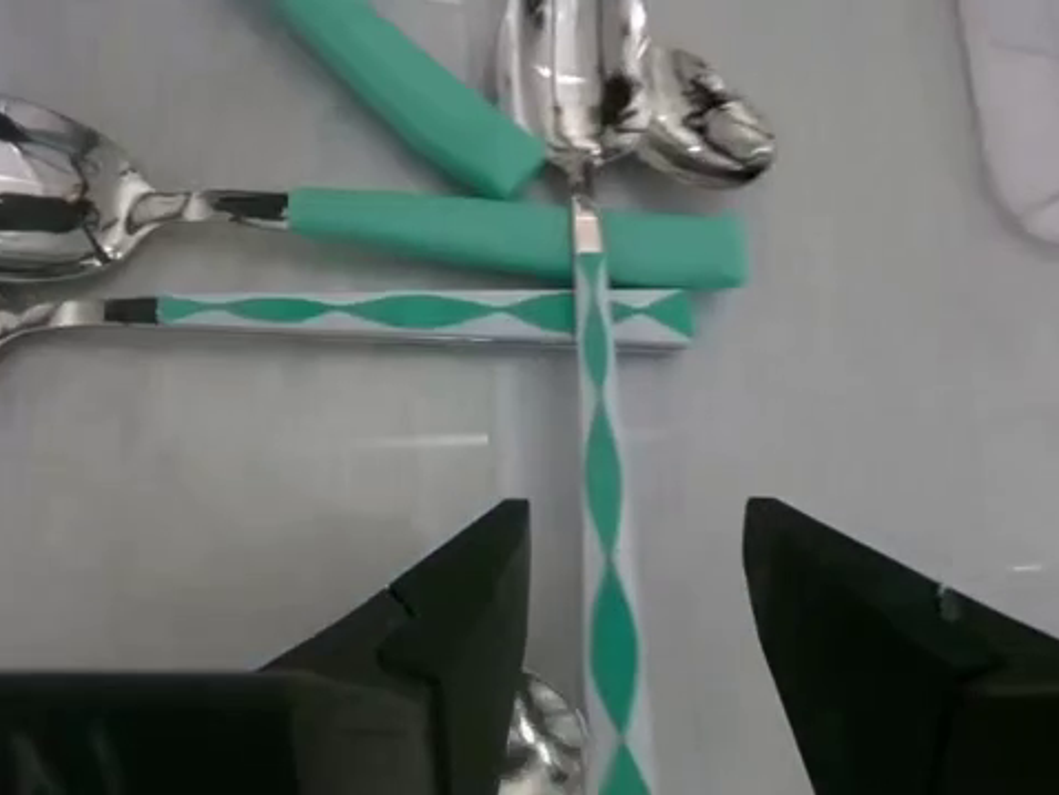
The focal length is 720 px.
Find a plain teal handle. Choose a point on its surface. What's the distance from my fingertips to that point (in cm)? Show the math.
Where the fingertips would meet: pixel (635, 523), depth ≈ 10.9 cm
Plain teal handle: pixel (453, 125), depth ≈ 16.7 cm
Forward = object depth − fingertip depth = 16.7 − 10.9 = 5.8 cm
Right of the fingertips ≈ -3.7 cm
Down from the fingertips ≈ -8.3 cm
Distance = √(forward² + right² + down²) = √(5.8² + (-3.7)² + (-8.3)²) = 10.8 cm
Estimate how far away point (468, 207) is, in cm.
16.4
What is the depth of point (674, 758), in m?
0.162
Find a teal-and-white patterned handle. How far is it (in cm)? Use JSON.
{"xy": [422, 317], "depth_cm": 15.7}
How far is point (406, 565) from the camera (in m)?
0.155
